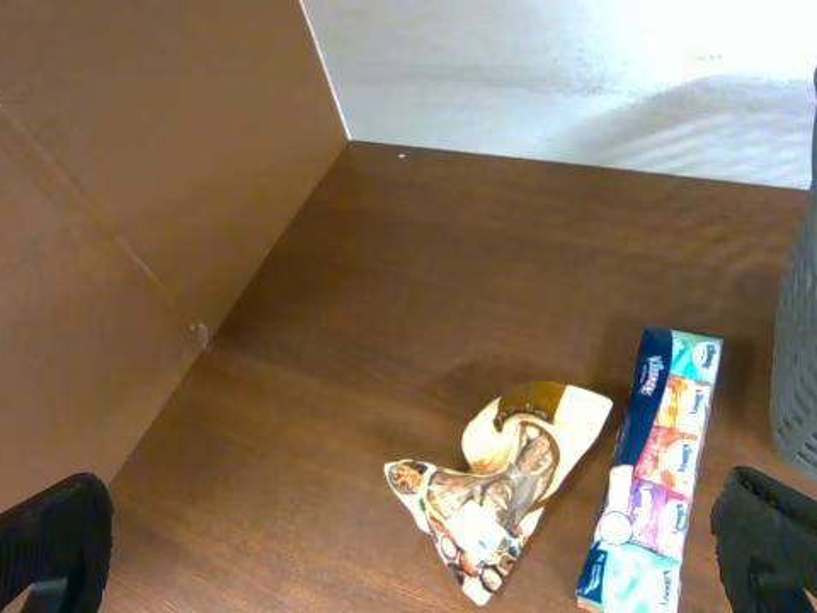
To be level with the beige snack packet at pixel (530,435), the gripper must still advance 13.5 in.
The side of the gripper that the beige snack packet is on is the right.
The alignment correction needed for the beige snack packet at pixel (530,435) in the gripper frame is 3.3 in to the right and 10.3 in down.
